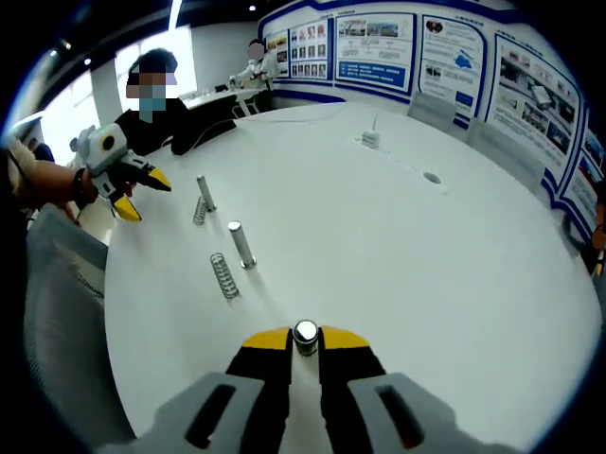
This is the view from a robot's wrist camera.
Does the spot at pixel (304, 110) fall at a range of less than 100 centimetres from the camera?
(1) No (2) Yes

(2)

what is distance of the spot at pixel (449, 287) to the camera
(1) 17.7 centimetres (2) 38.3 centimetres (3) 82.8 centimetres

(1)

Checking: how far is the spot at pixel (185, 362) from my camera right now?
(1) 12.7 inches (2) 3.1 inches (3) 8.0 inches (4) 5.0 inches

(4)

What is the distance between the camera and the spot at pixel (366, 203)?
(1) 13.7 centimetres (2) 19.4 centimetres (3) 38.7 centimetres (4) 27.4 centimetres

(4)

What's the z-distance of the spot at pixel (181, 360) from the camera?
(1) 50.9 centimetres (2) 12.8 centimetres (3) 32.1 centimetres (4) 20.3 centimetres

(2)

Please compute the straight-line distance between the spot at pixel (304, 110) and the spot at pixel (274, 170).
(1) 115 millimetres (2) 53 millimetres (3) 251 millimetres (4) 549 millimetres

(4)

